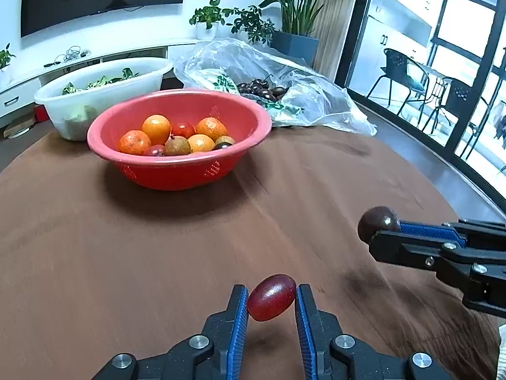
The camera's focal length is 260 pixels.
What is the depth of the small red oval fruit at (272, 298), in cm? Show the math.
Actual span ≈ 1.8 cm
Edges: (260, 283), (283, 312)
Span in pixels = √((283 − 260)² + (312 − 283)²) = 37 px
Distance = focal length × actual span ÷ span in pixels = 260 × 1.8 ÷ 37 = 12.6 cm
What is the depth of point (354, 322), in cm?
17.2
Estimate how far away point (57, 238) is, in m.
0.171
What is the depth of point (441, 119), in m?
2.198
